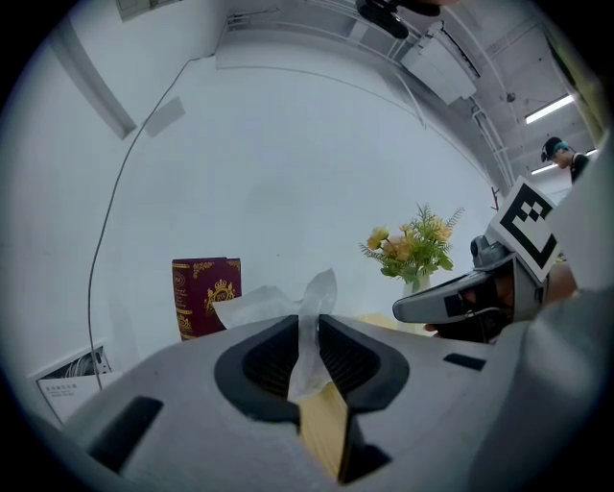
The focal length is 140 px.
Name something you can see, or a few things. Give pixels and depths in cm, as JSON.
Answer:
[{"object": "tissue", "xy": [316, 297], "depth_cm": 12.2}]

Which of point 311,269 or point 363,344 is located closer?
point 363,344

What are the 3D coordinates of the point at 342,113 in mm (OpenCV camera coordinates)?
(175, -640, 545)

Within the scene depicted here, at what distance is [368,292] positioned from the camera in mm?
517

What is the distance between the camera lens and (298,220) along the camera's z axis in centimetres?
47.5

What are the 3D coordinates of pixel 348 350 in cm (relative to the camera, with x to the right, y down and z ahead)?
(2.4, 5.9, 7.0)

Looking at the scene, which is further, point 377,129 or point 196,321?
point 377,129

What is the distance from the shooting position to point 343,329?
0.269 feet

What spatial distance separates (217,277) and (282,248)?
0.226m

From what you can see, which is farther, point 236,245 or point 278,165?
point 278,165

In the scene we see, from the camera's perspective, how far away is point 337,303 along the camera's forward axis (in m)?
0.483

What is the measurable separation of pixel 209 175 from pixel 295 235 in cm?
36.3

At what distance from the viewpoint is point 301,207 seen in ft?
1.575

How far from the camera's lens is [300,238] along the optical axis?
1.545ft

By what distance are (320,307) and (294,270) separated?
342 mm

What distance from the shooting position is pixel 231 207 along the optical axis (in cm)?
42.2

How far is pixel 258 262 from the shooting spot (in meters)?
0.428

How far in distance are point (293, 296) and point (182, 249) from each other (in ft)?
1.233
